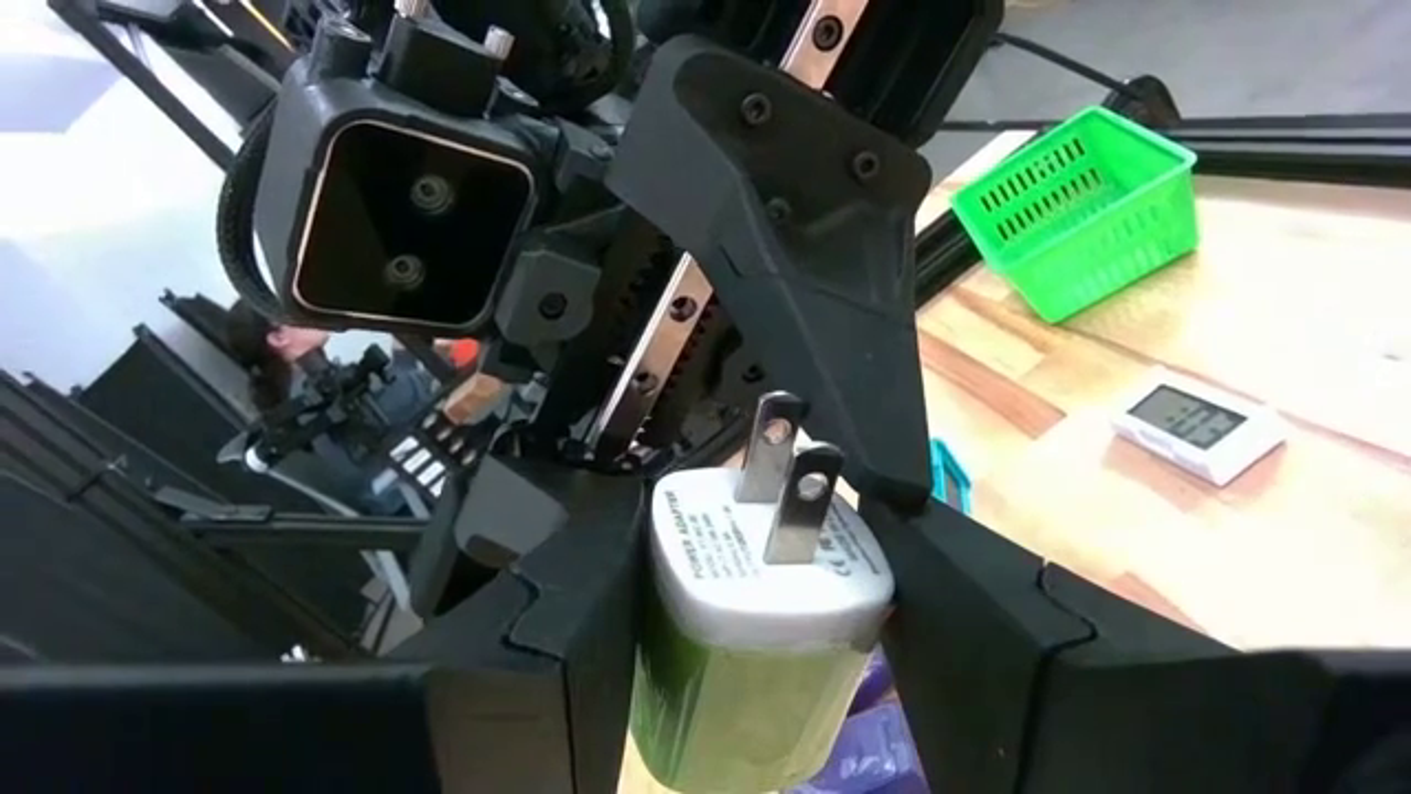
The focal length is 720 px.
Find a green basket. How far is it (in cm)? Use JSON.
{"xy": [1099, 228], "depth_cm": 39.6}
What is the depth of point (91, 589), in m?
0.474
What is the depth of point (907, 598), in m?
0.085
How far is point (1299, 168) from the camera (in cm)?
39.0
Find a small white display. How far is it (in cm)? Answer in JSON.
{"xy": [1213, 431], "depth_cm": 29.4}
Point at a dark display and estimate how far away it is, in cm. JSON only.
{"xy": [1169, 409], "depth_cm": 31.7}
